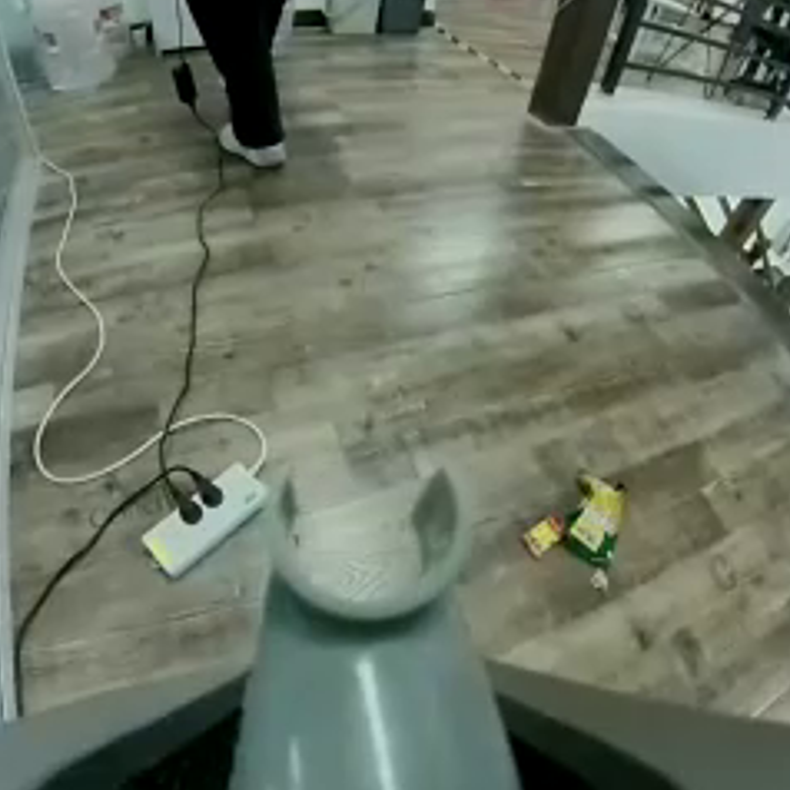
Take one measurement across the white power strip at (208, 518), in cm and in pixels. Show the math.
Actual span ≈ 19.7 cm
Edges: (158, 559), (256, 480)
Apparent span = √((256 − 158)² + (559 − 480)²) = 126 px
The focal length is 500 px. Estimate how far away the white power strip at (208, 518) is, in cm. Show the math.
Distance = focal length × actual span ÷ apparent span = 500 × 19.7 ÷ 126 = 78.2 cm
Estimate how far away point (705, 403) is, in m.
0.974
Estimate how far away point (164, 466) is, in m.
0.842
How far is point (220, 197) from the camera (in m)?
1.297
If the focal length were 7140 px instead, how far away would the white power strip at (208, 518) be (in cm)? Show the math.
Distance = focal length × actual span ÷ apparent span = 7140 × 19.7 ÷ 126 = 1116.3 cm
